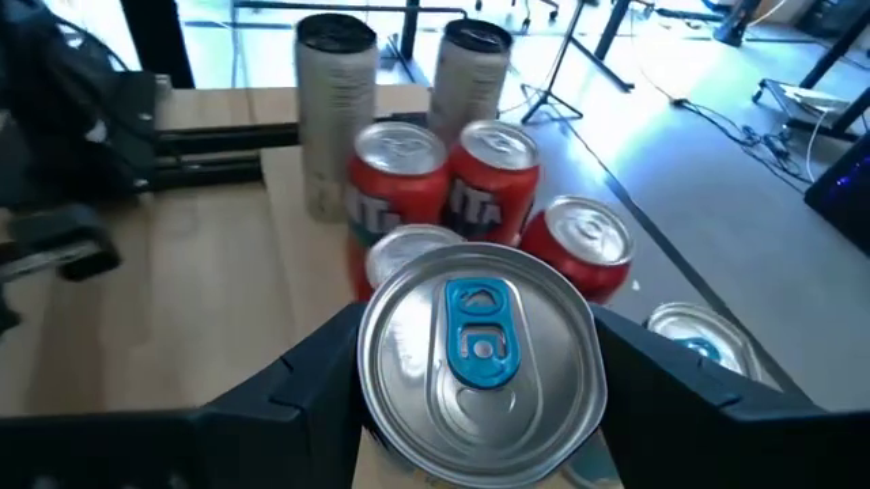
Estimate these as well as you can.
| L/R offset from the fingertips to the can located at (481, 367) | 0.3 cm left |
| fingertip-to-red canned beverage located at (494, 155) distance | 19.5 cm |
